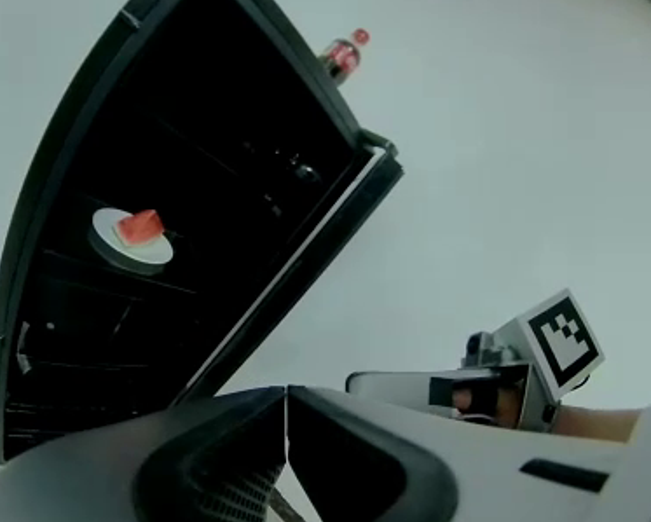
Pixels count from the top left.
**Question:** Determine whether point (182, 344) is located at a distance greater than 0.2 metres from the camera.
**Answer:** yes

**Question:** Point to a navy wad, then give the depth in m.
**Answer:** navy wad not visible

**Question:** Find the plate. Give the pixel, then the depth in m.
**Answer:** (150, 252), 0.412 metres

